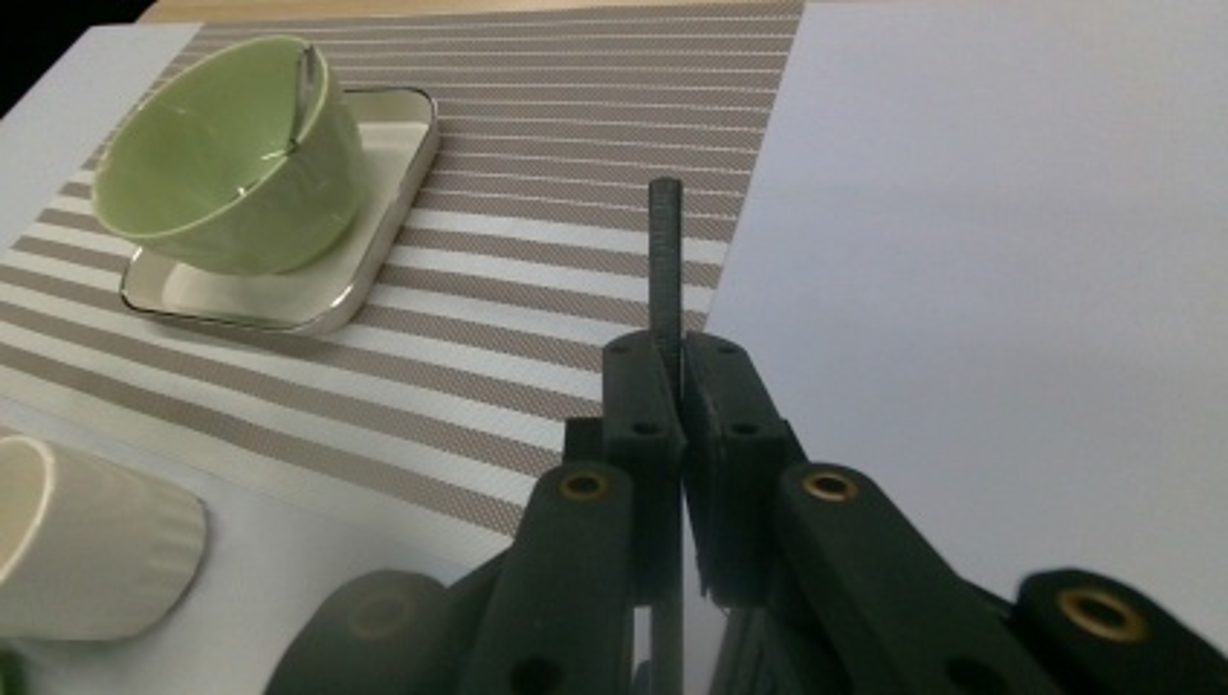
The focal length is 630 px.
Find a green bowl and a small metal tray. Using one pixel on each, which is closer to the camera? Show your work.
Green bowl: pixel (236, 207), depth ≈ 24.7 cm
Small metal tray: pixel (299, 302), depth ≈ 30.4 cm
Depths: 24.7 < 30.4
Answer: green bowl
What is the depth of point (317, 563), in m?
0.239
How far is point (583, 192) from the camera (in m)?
0.293
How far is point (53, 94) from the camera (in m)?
0.491
